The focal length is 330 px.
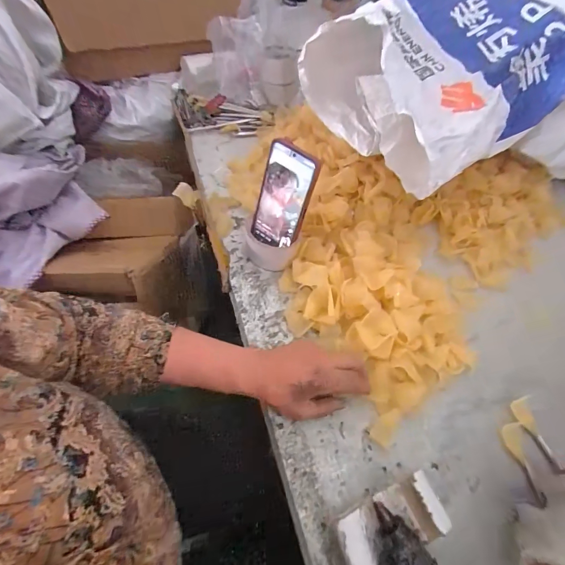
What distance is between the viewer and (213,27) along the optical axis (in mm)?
708

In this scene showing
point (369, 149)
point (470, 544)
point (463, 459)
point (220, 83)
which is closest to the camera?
point (470, 544)

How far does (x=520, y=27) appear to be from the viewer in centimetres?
51.5

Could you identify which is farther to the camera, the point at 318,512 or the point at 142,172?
the point at 142,172

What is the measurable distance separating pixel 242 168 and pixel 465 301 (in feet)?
1.476

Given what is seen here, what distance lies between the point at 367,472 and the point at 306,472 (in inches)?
2.60

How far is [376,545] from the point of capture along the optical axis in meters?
0.297

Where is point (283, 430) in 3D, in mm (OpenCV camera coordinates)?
(2, 164, 382)

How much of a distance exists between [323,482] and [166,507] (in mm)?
152

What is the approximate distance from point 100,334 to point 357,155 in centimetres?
45.1

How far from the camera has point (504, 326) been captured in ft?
1.590

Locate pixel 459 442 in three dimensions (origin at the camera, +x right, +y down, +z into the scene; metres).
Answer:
(0.208, 0.185, 0.386)

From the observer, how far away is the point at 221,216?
22.07 inches

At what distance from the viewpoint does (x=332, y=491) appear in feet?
1.157

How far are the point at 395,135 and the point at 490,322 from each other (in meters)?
0.322

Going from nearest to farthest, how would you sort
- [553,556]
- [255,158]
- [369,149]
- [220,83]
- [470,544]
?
[553,556] → [470,544] → [369,149] → [255,158] → [220,83]

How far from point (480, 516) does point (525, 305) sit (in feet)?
1.055

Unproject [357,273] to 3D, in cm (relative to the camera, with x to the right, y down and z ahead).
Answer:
(10.7, -1.4, 45.6)

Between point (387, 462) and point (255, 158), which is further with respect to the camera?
point (255, 158)

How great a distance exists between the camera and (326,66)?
538 mm

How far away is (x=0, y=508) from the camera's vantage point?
7.50 inches

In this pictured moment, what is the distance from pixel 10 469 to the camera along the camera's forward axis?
0.202 metres
